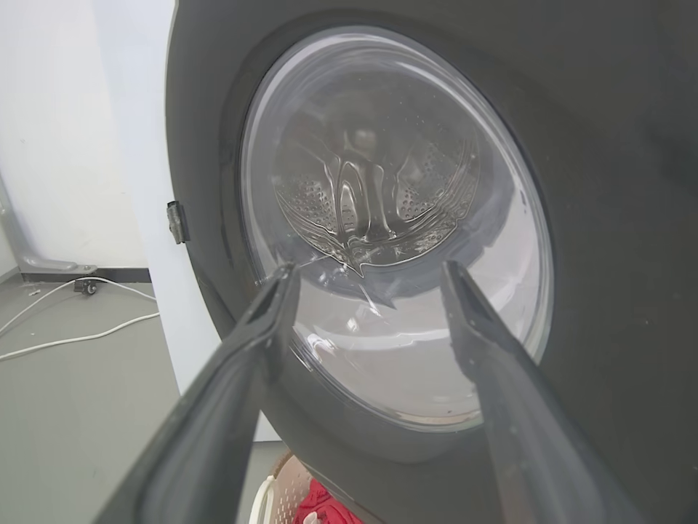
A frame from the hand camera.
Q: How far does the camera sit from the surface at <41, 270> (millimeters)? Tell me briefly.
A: Approximately 1117 mm.
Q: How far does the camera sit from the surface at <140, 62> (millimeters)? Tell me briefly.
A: Approximately 372 mm.
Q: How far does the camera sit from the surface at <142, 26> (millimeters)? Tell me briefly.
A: Approximately 358 mm.
